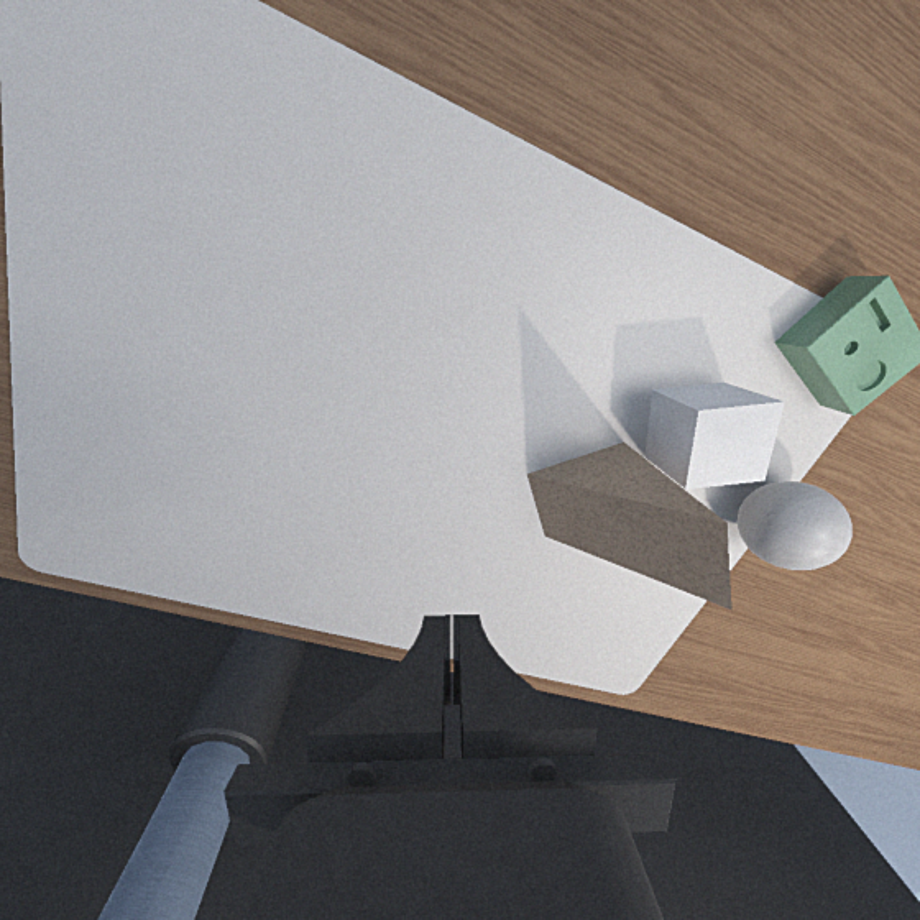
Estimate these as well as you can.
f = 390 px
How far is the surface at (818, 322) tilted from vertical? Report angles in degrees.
Approx. 1°.
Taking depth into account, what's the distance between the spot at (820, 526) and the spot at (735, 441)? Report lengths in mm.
Approx. 96mm.
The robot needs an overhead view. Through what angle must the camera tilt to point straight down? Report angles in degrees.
Approx. 24°.
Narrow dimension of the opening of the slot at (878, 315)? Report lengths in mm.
Approx. 6mm.
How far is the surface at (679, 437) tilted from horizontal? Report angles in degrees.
Approx. 90°.
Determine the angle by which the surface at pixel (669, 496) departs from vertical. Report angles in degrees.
Approx. 0°.
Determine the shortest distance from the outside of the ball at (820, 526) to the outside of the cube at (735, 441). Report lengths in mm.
Approx. 40mm.
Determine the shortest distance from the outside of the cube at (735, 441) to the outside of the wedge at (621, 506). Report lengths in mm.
Approx. 14mm.
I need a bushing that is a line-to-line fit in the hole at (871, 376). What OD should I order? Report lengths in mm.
Approx. 20mm.
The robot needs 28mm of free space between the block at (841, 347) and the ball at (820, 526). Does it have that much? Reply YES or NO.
YES.
